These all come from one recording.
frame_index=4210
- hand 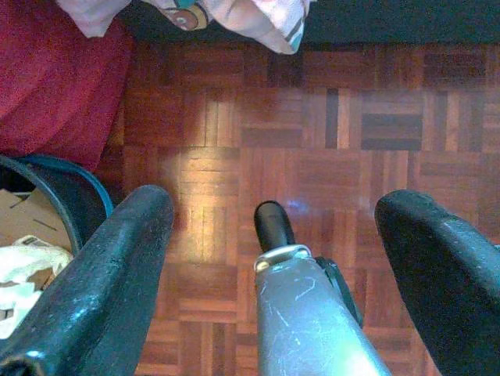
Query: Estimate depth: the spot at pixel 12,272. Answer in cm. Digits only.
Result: 52.5
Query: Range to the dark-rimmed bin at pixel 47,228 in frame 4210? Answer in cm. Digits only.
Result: 51.7
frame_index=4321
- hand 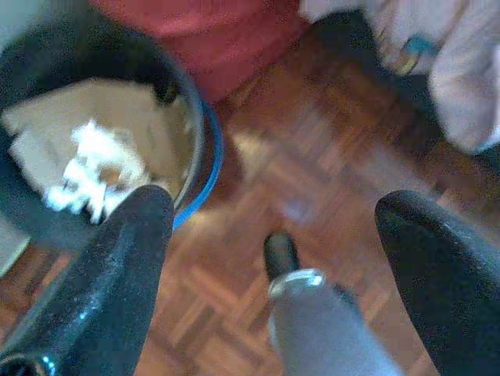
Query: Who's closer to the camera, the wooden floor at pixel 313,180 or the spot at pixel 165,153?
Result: spot at pixel 165,153
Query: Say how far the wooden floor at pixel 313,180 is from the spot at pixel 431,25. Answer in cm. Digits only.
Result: 35.0
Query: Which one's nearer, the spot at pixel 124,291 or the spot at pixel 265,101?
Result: spot at pixel 124,291
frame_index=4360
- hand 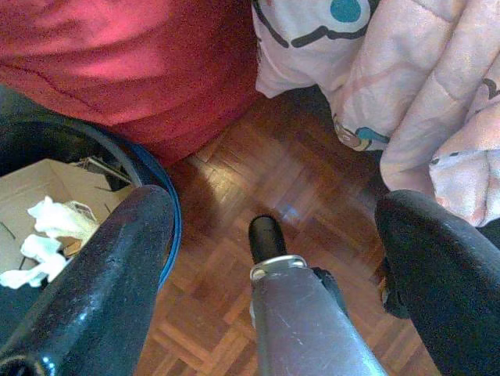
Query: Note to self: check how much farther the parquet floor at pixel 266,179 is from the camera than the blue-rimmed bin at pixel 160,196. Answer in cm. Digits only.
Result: 57.4
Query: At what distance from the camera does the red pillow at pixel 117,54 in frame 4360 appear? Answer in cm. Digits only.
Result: 29.6
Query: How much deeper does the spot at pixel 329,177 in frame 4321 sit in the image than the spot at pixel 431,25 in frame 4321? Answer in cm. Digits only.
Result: 28.3
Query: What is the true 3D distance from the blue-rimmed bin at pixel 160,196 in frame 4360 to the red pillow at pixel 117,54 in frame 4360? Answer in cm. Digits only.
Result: 25.8
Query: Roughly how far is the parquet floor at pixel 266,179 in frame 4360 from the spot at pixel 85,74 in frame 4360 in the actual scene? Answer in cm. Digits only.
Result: 42.8
